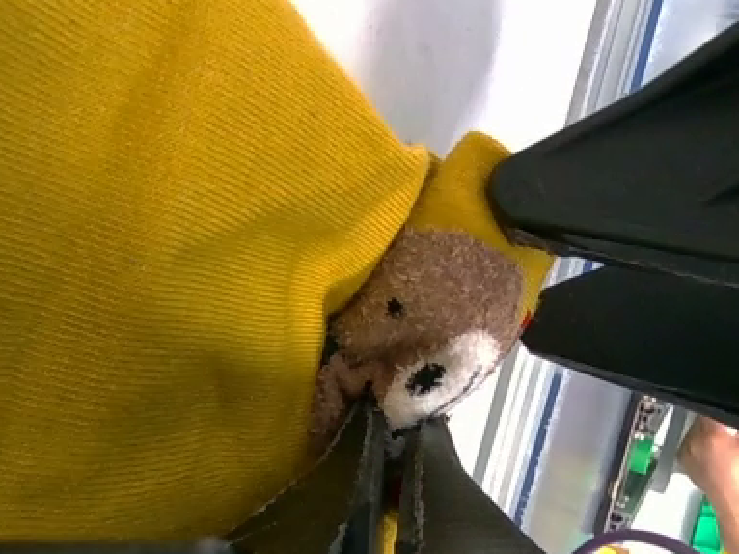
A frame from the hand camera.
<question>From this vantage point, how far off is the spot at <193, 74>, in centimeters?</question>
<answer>9 centimeters</answer>
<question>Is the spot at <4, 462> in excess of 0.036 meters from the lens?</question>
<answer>Yes</answer>
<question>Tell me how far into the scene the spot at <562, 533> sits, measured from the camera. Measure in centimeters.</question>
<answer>50 centimeters</answer>
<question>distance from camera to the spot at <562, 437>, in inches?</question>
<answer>16 inches</answer>
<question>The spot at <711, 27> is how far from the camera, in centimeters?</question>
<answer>53 centimeters</answer>
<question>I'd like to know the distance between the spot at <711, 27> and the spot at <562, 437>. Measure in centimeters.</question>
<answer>33 centimeters</answer>
